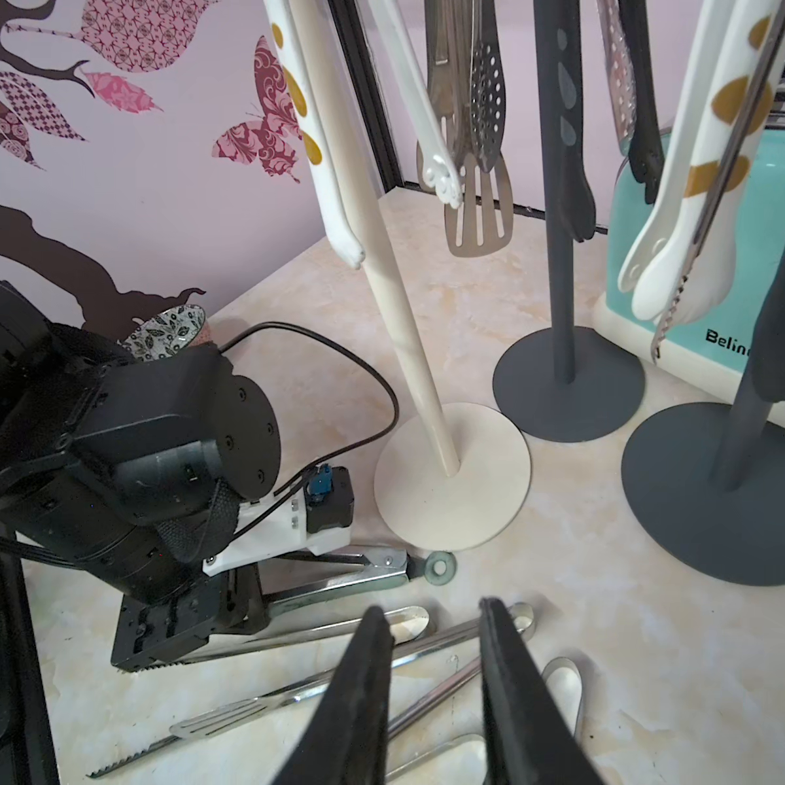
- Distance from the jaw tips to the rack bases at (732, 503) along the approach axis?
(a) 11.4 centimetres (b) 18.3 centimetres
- (b) 18.3 centimetres
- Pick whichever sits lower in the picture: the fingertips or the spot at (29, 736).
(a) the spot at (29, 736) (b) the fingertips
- (a) the spot at (29, 736)
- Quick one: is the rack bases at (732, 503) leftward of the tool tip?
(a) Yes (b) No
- (b) No
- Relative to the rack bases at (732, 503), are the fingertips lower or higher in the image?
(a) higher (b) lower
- (b) lower
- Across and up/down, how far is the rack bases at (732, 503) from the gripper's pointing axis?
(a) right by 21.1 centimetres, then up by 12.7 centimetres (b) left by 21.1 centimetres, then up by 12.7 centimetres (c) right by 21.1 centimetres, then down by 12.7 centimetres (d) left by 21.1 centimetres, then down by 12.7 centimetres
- (c) right by 21.1 centimetres, then down by 12.7 centimetres
